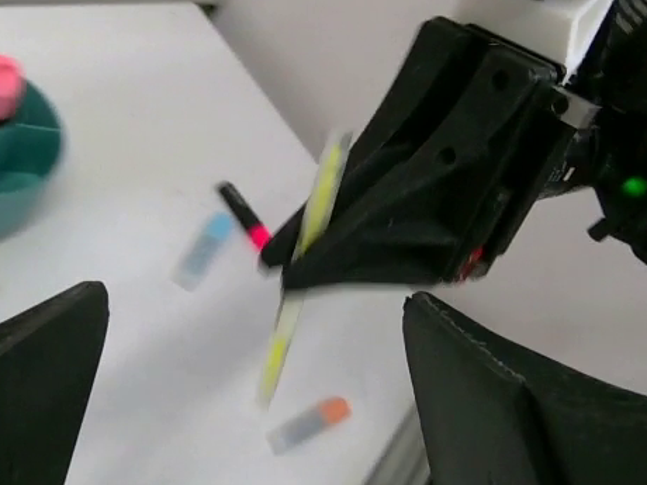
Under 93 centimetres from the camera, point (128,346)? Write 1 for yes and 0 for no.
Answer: 1
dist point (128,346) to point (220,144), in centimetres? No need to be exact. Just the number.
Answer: 34
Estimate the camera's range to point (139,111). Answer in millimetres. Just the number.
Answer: 686
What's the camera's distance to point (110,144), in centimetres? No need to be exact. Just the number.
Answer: 62
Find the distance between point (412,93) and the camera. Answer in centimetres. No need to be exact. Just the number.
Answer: 23
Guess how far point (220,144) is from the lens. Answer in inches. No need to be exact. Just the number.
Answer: 30
